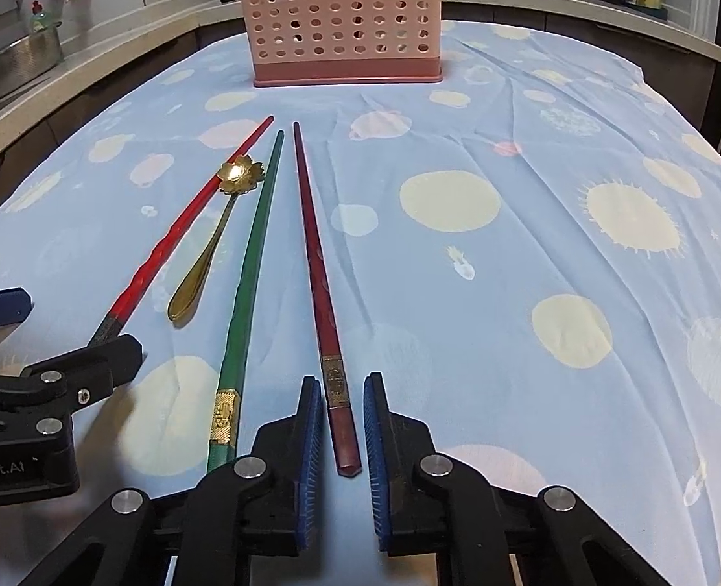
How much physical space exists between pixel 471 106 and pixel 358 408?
0.256 metres

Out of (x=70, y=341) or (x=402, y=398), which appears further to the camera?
(x=70, y=341)

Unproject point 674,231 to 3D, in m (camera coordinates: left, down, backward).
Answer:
(-0.179, -0.034, -0.175)

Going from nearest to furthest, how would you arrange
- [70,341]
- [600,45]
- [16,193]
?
[70,341] < [16,193] < [600,45]

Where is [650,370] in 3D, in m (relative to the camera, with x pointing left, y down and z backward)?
(-0.110, 0.029, -0.121)

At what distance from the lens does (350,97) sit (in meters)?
0.301

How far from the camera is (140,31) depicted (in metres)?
0.623

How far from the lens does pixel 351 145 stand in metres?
0.242

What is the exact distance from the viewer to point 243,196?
0.211 metres

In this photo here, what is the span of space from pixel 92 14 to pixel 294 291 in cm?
113.7

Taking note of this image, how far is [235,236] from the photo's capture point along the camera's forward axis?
0.187 meters

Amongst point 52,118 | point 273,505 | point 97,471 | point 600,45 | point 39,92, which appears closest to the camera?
point 273,505

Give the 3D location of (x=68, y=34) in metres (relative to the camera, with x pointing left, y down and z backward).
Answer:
(0.813, -0.731, -0.727)

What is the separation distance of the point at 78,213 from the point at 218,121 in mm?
134

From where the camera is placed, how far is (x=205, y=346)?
14.4cm

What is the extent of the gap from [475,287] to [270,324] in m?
0.081

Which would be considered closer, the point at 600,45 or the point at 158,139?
the point at 158,139

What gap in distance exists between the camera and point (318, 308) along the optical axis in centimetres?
15.1

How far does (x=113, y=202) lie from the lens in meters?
0.224

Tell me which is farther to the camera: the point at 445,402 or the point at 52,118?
the point at 52,118

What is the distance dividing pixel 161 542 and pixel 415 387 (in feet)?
0.296

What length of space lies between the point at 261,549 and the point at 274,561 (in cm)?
3.7

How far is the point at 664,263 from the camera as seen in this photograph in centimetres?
15.8
